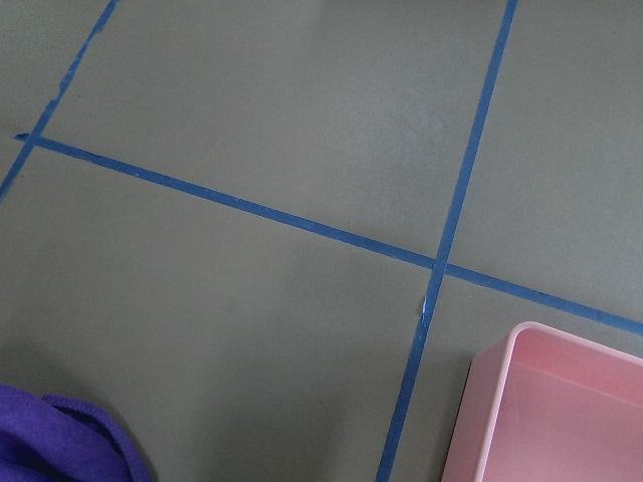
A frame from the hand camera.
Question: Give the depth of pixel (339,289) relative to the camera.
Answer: 40.2 cm

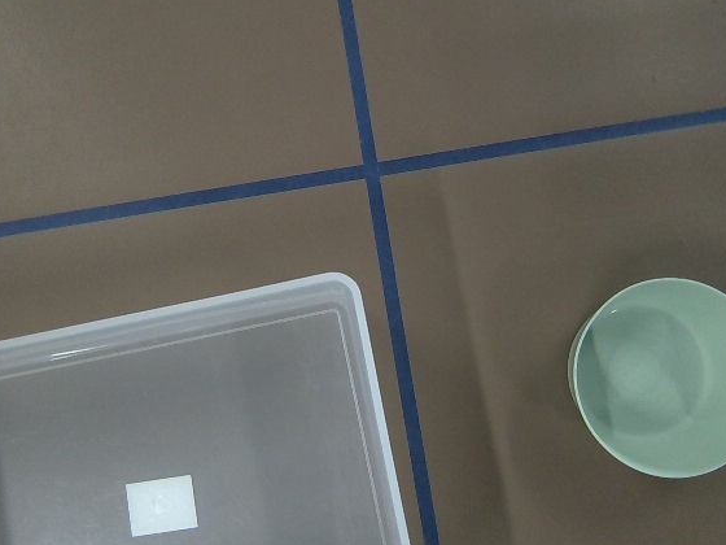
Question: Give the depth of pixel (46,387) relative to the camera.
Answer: 40.5 cm

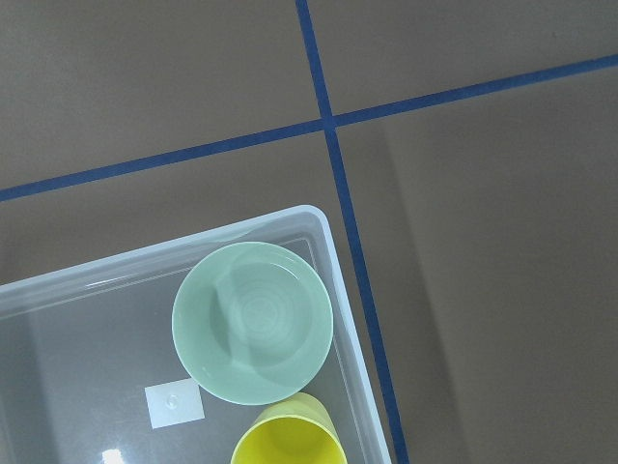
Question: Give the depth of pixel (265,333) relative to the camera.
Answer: 37.2 cm

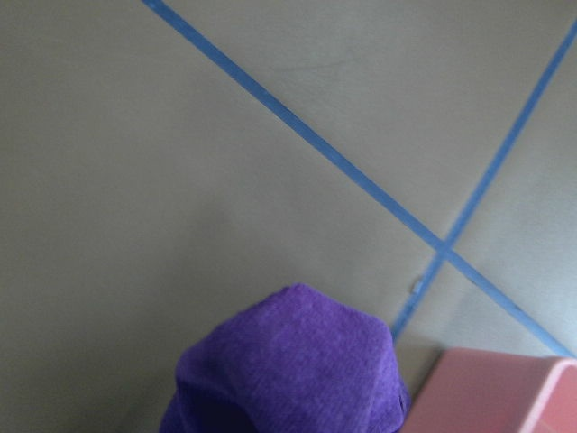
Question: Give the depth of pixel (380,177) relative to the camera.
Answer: 33.1 cm

